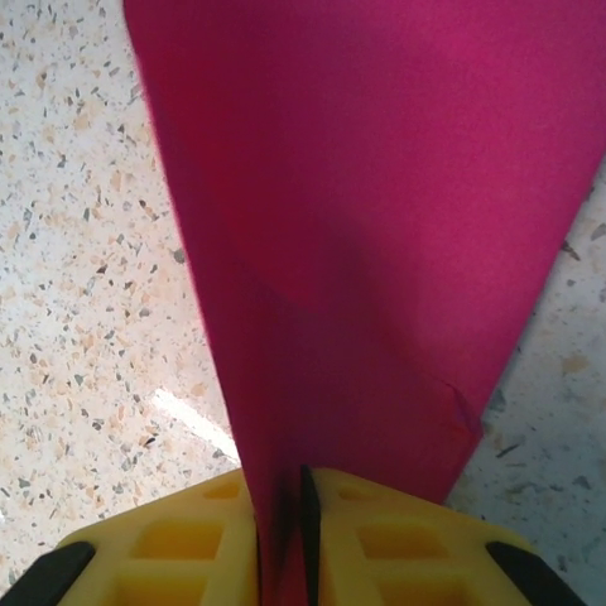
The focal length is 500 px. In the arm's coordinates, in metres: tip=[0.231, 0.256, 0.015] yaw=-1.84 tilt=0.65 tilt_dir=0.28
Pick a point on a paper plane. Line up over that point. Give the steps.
Paper plane: at (379, 191)
Going straight down, the gripper lands at: (286, 491)
Error right in the picture ~ 0.019 m
Error up in the picture ~ 0.056 m
Picture right, in the arm's axes = (cos(yaw), sin(yaw)) = (cos(-1.84), sin(-1.84)) = (-0.266, -0.964)
Picture up, in the arm's axes = (-sin(yaw), cos(yaw)) = (0.964, -0.266)
Move = error right * picture right + error up * picture up = 0.019 * (-0.266, -0.964) + 0.056 * (0.964, -0.266) = (0.049, -0.033) m
New position = tip + move = (0.231, 0.256) + (0.049, -0.033) = (0.280, 0.223) m
Length of the move = sqrt(0.049**2 + (-0.033)**2) = 0.059 m
Lined up before the move (within 0.02 m)? 0.059 >= 0.02, so no
